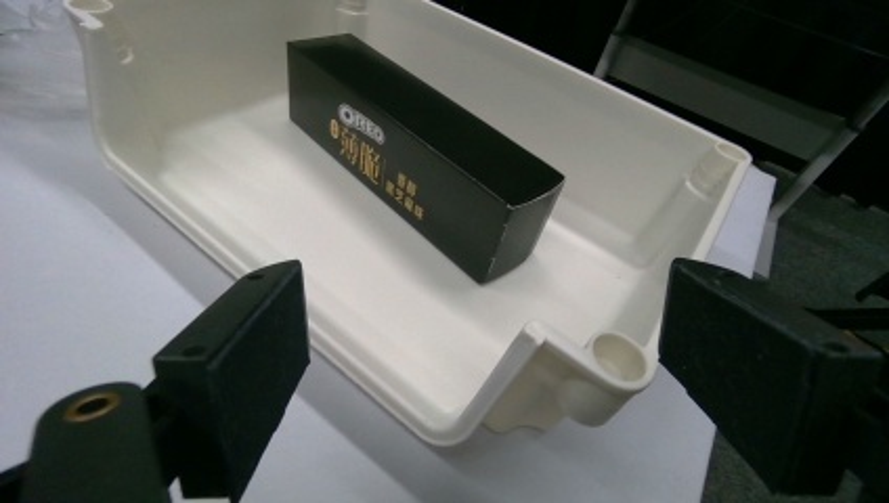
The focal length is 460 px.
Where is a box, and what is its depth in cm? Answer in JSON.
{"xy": [420, 158], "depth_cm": 23.5}
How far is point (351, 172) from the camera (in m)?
0.291
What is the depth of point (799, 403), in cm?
6.4
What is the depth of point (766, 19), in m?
1.534
